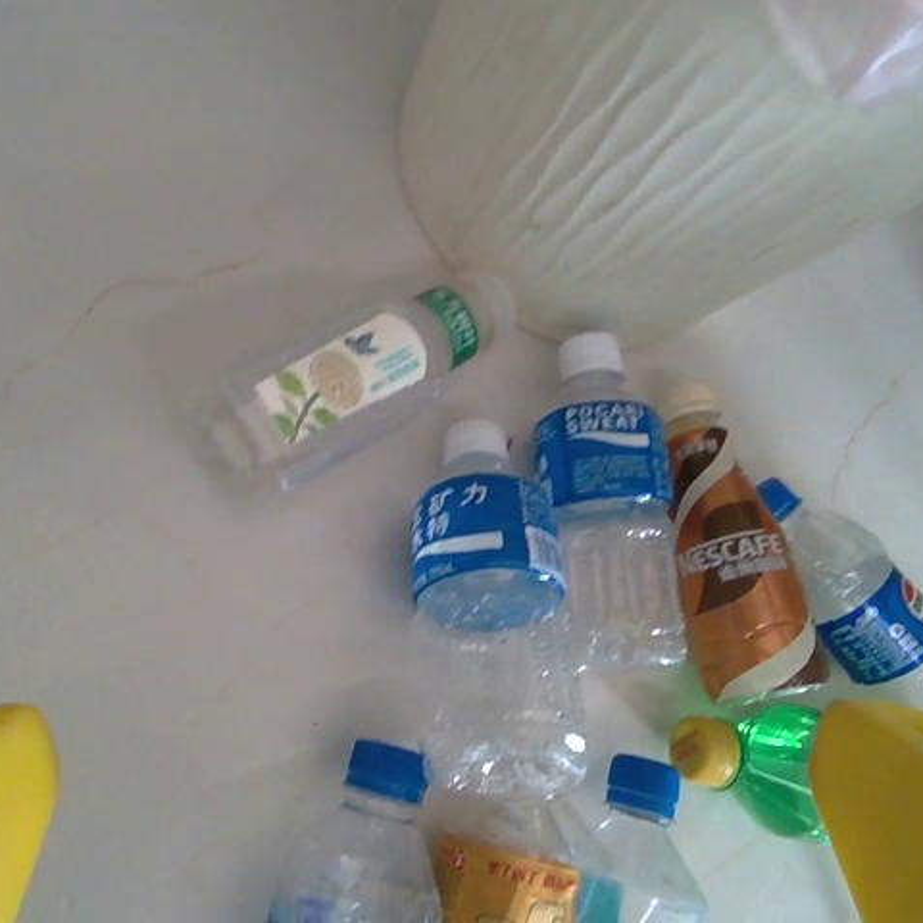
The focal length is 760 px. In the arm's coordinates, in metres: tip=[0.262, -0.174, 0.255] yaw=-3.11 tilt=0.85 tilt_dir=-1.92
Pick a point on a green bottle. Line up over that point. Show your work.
Green bottle: pixel (756, 754)
Going straight down, the gripper lands at: (205, 725)
Offset right in the image ~ 0.240 m
Offset up in the image ~ -0.016 m
Image right, in the arm's axes = (cos(yaw), sin(yaw)) = (cos(-3.11), sin(-3.11)) = (-1.000, -0.032)
Image up, in the arm's axes = (-sin(yaw), cos(yaw)) = (0.032, -1.000)
Move = offset right * image right + offset up * image up = 0.240 * (-1.000, -0.032) + (-0.016) * (0.032, -1.000) = (-0.241, 0.008) m
New position = tip + move = (0.262, -0.174) + (-0.241, 0.008) = (0.021, -0.166) m
Distance to move = sqrt((-0.241)**2 + 0.008**2) = 0.241 m
Lined up already (within 0.02 m)? 0.241 >= 0.02, so no
